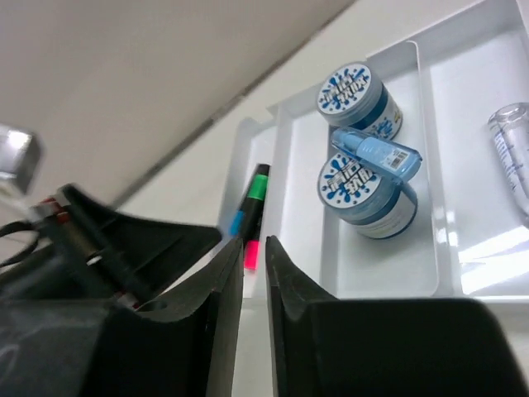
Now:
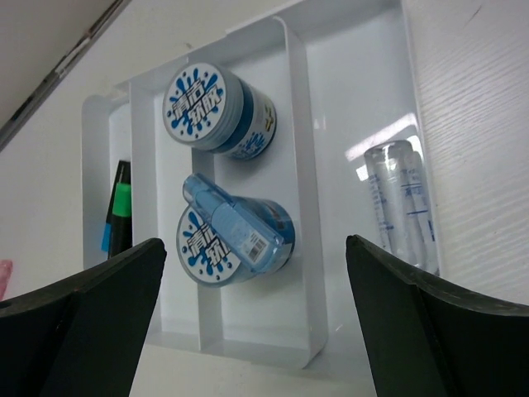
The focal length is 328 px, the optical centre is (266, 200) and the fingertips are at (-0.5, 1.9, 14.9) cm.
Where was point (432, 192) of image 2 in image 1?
out of view
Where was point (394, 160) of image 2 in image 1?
[520, 116]
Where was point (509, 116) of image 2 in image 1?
out of view
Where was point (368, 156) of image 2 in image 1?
[492, 121]
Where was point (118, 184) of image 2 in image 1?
[257, 176]
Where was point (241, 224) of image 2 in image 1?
[384, 146]
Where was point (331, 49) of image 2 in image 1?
[452, 66]
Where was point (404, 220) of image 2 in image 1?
out of view
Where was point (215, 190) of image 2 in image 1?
[359, 133]
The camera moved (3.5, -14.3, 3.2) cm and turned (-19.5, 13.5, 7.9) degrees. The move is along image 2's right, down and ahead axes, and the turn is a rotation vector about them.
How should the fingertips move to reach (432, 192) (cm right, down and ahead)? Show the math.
Same point in image 1: out of view, so can't triangulate
Depth ≈ 21.4 cm
Right of the camera ≈ 11.0 cm
Down from the camera ≈ -0.6 cm
From the fingertips = (right, down, depth) - fingertips = (11.0, -0.6, 21.4) - (-0.5, 1.9, 14.9) = (11.5, -2.5, 6.5) cm
Between the fingers? no
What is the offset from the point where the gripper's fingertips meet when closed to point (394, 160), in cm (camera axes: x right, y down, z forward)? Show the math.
Same point in image 1: (520, 116)
Lens distortion: small
Corrected for the turn = (520, 116) rotated by (19.5, -13.5, -7.9) degrees = (423, -28)
Shift in y = -28 - 160 = -188 px
Pixels from centre = -28 - 200 = -228 px
Depth = (focal length * move down - pixels from centre * move ahead) / shift = (328 * (-14.3) - (-228) * 3.2) / (-188) = (-4690.4 - (-729.6)) / (-188) = -3960.8 / (-188) = 21.1 cm
Right of the camera = (x - centre x) * depth / focal length = (394 - 266) * 21.1 / 328 = 8.2 cm
Down from the camera = (y - centre y) * depth / focal length = (160 - 200) * 21.1 / 328 = -2.6 cm
From the fingertips = (right, down, depth) - fingertips = (8.2, -2.6, 21.1) - (-0.5, 1.9, 14.9) = (8.7, -4.5, 6.2) cm
Between the fingers? no
